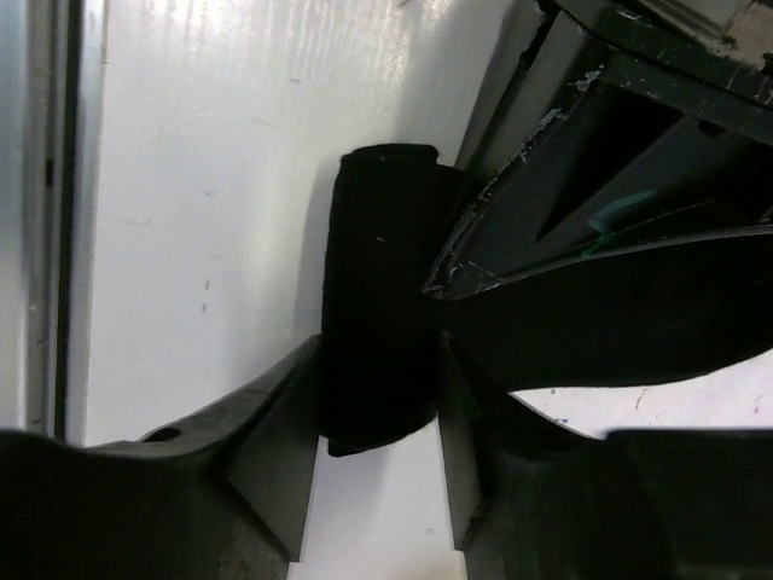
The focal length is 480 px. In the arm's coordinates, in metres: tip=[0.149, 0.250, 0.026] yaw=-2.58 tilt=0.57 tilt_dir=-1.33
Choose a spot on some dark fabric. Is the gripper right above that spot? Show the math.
Dark fabric: at (393, 196)
Going straight down, the gripper lands at: (379, 346)
Gap right in the image ≈ 0.004 m
Gap up in the image ≈ 0.047 m
Image right, in the arm's axes = (cos(yaw), sin(yaw)) = (cos(-2.58), sin(-2.58)) = (-0.846, -0.533)
Image up, in the arm's axes = (-sin(yaw), cos(yaw)) = (0.533, -0.846)
Move = gap right × image right + gap up × image up = 0.004 × (-0.846, -0.533) + 0.047 × (0.533, -0.846) = (0.022, -0.042) m
Target = tip + move = (0.149, 0.250) + (0.022, -0.042) = (0.171, 0.208) m
Distance to move = √(0.022² + (-0.042)²) = 0.047 m
Lined up (within 0.02 m)? 0.047 ≥ 0.02, so no
